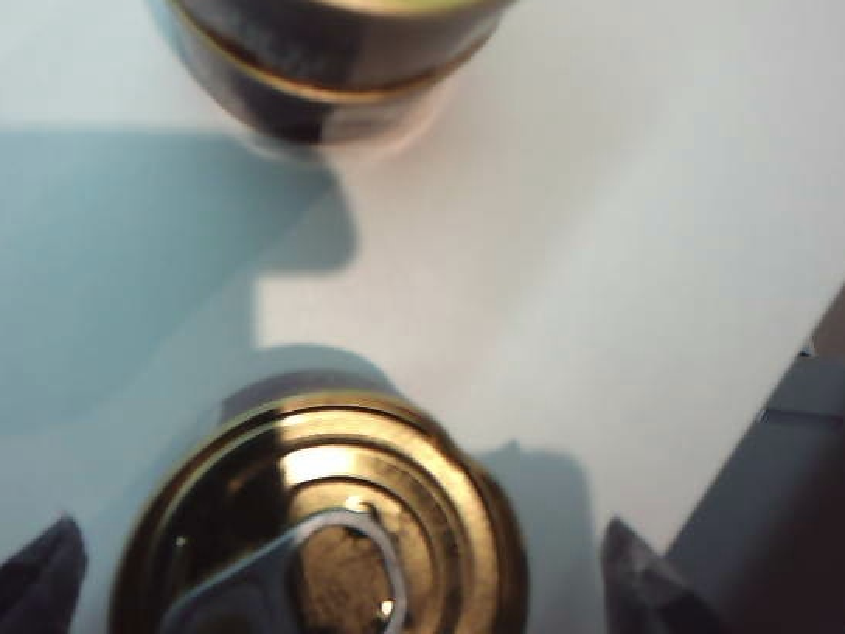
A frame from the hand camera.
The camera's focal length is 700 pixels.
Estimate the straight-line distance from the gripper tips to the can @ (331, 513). approx 0.005 m
